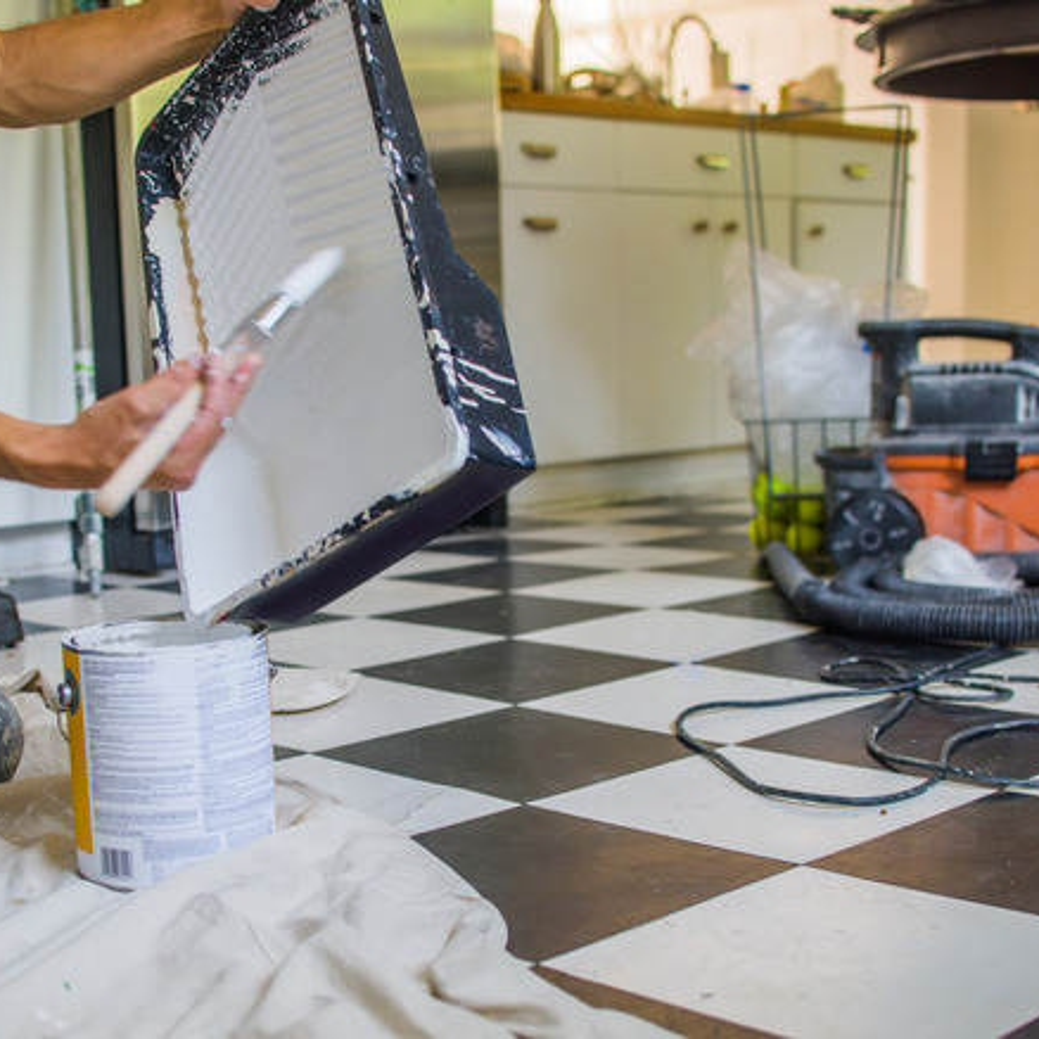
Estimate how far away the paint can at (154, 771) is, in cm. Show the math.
Endpoints: (147, 619), (147, 887)
Physical size ≈ 16.2 cm
Apparent size = 887 − 619 = 268 px
Focal length ≈ 1560 px
Depth = focal length × physical size / apparent size = 1560 × 16.2 / 268 = 94.3 cm
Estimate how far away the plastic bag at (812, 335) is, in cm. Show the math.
Endpoints: (724, 263), (921, 310)
Physical size ≈ 31.6 cm
Apparent size = √((921 − 724)² + (310 − 263)²) = 203 px
Depth = focal length × physical size / apparent size = 1560 × 31.6 / 203 = 242.8 cm
